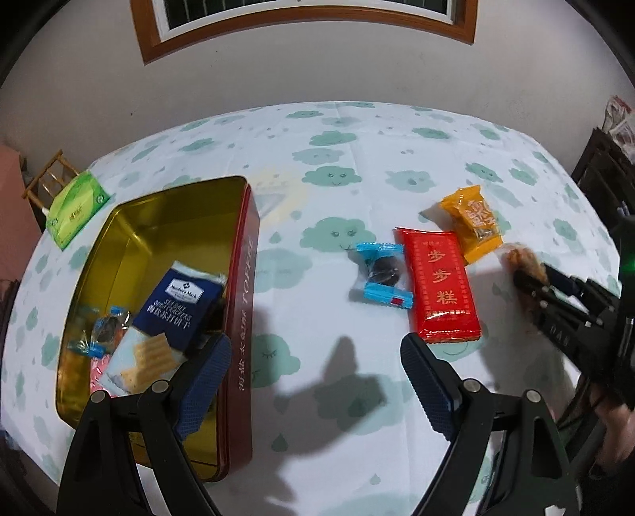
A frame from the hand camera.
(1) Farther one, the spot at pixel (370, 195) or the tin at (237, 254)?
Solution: Farther: the spot at pixel (370, 195)
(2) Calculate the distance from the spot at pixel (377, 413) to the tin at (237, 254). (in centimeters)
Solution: Looks like 14.7 cm.
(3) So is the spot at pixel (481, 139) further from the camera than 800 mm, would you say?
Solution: No
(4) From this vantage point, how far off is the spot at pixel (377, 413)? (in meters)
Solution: The spot at pixel (377, 413) sits about 0.143 m away.
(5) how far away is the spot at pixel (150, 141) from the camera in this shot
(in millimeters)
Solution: I'd estimate 414 mm.
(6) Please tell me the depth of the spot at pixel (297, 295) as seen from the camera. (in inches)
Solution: Its depth is about 7.7 in.
